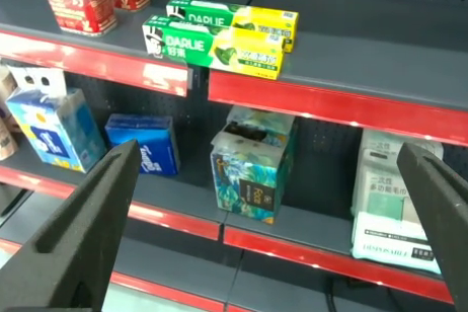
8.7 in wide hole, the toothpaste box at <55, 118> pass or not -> Yes
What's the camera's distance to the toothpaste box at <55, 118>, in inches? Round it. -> 26 in
